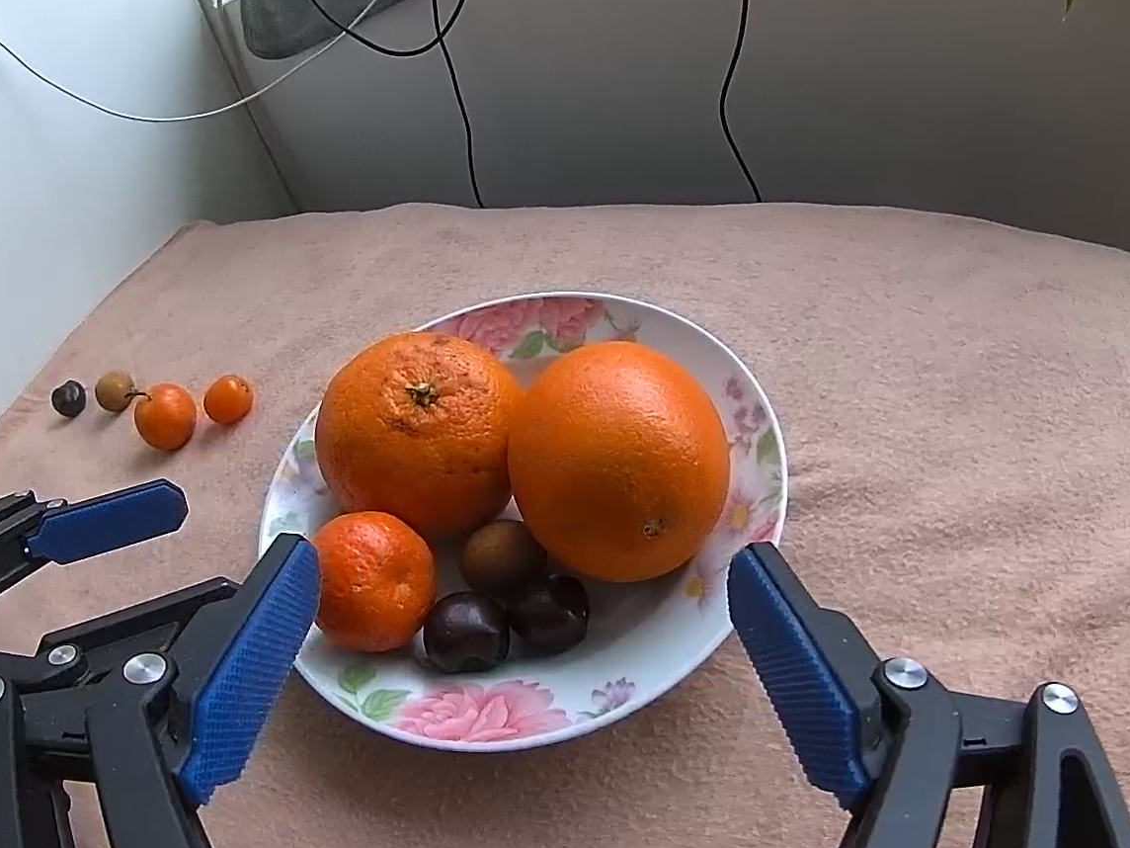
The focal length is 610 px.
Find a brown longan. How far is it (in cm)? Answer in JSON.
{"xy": [502, 553], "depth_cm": 17.9}
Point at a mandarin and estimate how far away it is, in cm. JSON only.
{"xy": [375, 581], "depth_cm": 15.6}
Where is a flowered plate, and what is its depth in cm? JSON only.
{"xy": [546, 715], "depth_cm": 13.8}
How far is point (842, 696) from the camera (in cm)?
6.7
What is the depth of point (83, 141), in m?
0.407
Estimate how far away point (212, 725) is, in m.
0.064
